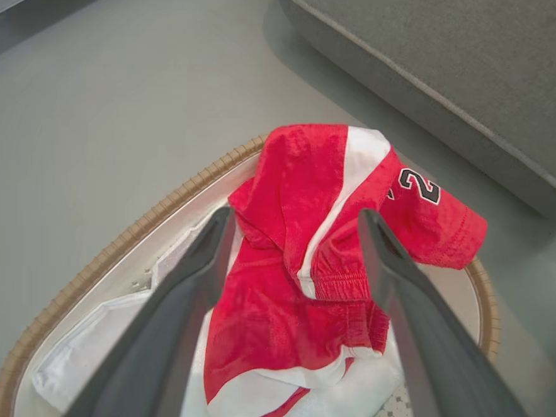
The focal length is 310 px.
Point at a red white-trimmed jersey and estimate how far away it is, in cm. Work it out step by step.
Position in the image: (288, 173)
Edge pixels: (211, 414), (399, 159)
Size in the image = √((399 - 211)² + (414 - 159)²) = 317 px
True size ≈ 23.7 cm
Depth = focal length × true size / size in the image = 310 × 23.7 / 317 = 23.2 cm
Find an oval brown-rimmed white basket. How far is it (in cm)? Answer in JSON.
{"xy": [137, 228], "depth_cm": 20.2}
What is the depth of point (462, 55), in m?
0.27
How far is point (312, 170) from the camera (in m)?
0.24
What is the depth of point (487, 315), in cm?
21.0
